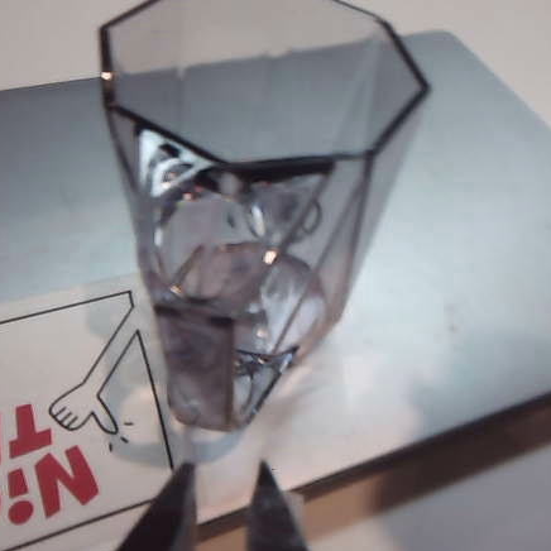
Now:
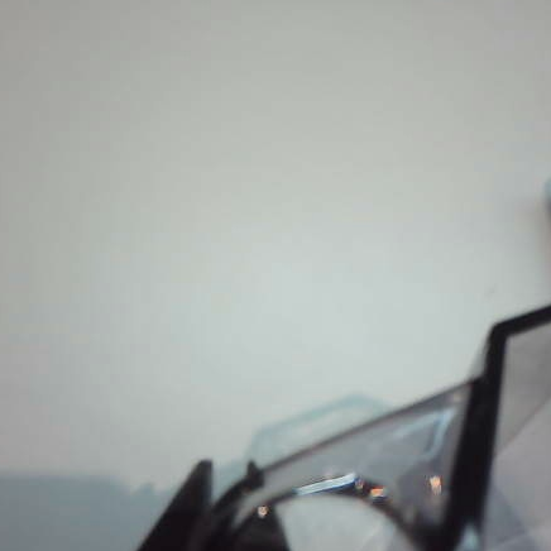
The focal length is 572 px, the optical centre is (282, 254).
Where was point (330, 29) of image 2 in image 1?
out of view
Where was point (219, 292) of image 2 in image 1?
out of view
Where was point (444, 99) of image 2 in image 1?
out of view
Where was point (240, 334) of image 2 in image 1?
out of view
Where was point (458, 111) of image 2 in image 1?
out of view
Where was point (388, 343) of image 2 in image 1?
out of view
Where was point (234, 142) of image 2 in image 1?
out of view
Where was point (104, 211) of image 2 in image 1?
out of view
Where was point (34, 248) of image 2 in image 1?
out of view
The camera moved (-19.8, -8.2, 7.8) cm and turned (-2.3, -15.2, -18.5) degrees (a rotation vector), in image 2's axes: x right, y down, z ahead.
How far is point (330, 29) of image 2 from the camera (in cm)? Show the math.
In image 1: out of view, so can't triangulate
Estimated depth ≈ 29.5 cm
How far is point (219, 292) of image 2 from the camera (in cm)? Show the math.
In image 1: out of view, so can't triangulate
Estimated depth ≈ 19.5 cm
